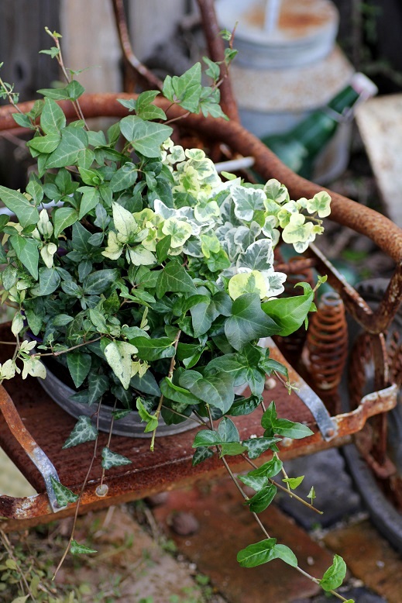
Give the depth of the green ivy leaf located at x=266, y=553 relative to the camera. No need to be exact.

113 centimeters

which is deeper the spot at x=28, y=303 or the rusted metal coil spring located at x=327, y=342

The rusted metal coil spring located at x=327, y=342

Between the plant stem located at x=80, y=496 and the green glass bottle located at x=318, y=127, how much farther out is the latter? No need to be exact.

107 centimeters

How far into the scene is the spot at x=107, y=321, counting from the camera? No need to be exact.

117 centimeters

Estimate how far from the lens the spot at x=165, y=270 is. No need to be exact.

116 centimeters

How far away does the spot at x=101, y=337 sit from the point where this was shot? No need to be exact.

116 centimeters

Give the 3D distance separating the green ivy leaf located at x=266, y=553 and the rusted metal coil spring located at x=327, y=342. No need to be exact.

49 centimeters

